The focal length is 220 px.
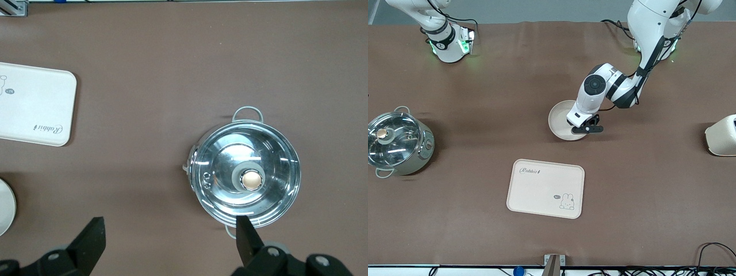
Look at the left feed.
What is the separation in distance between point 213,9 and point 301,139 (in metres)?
0.443

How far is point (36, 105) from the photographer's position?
64.3 cm

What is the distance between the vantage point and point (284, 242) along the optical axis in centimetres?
62.4

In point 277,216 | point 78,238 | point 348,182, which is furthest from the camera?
point 348,182

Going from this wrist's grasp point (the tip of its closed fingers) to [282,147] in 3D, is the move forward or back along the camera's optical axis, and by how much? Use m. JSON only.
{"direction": "forward", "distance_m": 0.338}

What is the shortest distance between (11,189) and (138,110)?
0.445 m

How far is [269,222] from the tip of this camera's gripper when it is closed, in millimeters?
415

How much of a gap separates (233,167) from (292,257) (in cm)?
47.8

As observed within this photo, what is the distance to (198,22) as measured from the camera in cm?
62.7

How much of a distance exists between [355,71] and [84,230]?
75.4 cm

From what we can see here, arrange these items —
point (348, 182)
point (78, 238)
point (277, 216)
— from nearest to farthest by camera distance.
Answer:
point (78, 238) < point (277, 216) < point (348, 182)

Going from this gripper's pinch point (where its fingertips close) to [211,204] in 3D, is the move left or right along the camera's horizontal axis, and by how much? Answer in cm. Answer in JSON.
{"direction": "right", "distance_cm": 7.3}

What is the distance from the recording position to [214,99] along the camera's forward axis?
62.8 centimetres

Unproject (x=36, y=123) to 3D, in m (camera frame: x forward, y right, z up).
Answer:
(0.644, -0.437, 0.046)

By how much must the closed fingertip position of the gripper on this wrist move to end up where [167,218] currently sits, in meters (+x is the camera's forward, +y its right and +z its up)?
(0.474, -0.042, -0.168)

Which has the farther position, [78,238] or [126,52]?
[126,52]

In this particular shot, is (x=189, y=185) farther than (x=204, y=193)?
Yes

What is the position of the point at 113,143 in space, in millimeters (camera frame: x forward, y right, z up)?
(642, -209, -15)

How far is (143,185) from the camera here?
64.0 cm

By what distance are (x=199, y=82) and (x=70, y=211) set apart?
0.532 meters

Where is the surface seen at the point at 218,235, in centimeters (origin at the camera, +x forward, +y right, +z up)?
(63.2, 9.3, -27.5)

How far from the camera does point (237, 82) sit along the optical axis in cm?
62.4

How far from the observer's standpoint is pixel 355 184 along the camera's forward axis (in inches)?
24.12

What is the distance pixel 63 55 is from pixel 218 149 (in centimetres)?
52.5

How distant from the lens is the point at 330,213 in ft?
2.024

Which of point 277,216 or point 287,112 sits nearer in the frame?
point 277,216

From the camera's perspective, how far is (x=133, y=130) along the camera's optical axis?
0.639 metres
